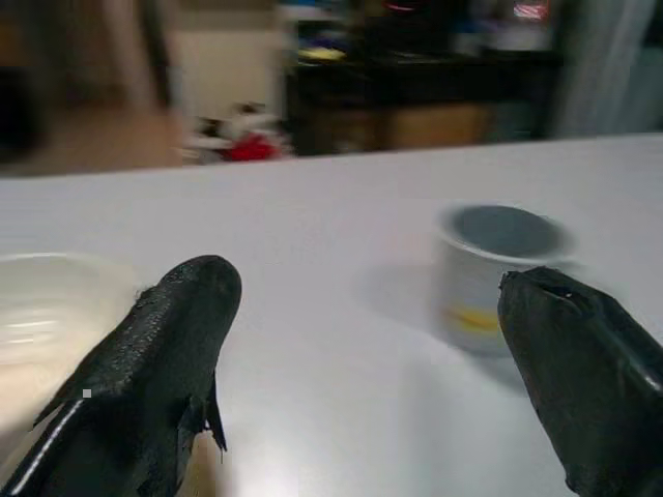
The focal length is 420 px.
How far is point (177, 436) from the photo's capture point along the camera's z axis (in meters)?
0.070

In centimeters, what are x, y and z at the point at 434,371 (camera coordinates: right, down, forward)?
(6.5, 8.2, 28.4)

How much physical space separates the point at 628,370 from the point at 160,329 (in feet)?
0.235

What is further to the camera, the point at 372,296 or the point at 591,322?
the point at 372,296

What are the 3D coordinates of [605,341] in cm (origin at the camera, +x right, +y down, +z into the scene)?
(4.4, 1.5, 6.9)

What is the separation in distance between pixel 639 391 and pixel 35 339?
0.315 meters

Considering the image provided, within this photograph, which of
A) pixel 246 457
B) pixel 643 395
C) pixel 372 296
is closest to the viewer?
pixel 643 395

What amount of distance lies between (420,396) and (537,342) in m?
0.197

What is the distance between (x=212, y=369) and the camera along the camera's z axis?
0.280 ft

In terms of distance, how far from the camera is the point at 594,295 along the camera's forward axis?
76 mm

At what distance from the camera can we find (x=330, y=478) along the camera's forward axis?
0.225 meters

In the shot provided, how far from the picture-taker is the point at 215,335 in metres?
0.085

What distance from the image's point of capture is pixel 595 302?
0.244 feet

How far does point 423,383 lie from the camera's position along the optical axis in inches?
10.82

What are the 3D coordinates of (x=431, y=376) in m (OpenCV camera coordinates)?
(0.062, 0.085, 0.280)

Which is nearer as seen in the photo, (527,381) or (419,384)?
(527,381)

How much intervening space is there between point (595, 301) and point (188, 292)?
7.2 cm

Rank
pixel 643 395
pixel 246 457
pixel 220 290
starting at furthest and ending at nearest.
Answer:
pixel 246 457 → pixel 220 290 → pixel 643 395

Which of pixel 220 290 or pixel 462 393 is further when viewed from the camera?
pixel 462 393

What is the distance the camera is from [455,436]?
24.0 cm

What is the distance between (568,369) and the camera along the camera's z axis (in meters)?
0.075

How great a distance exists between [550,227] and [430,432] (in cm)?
15.2
